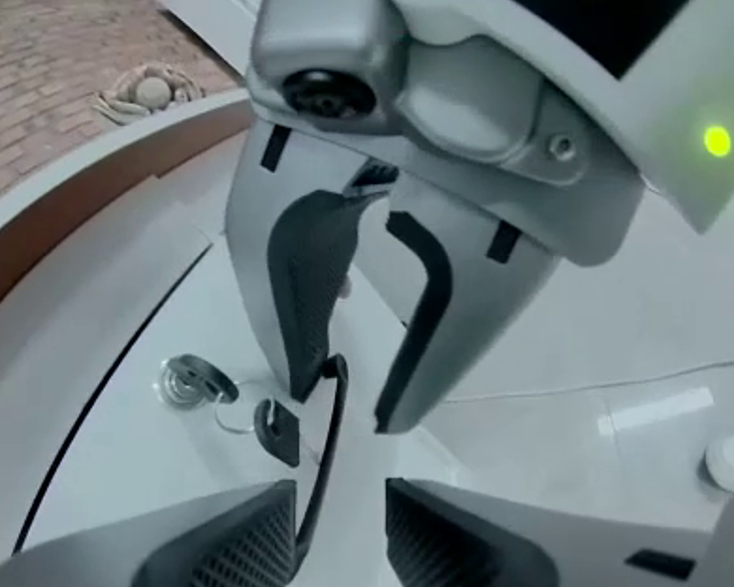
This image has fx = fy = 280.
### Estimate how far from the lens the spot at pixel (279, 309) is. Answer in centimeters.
approx. 12.6 cm

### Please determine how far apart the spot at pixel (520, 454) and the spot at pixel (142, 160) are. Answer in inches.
approx. 34.9 in

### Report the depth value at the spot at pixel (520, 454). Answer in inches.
approx. 24.5 in

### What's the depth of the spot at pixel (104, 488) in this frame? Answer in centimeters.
approx. 10.1 cm

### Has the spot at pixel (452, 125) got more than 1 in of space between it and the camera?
yes

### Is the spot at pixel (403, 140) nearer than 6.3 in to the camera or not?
yes

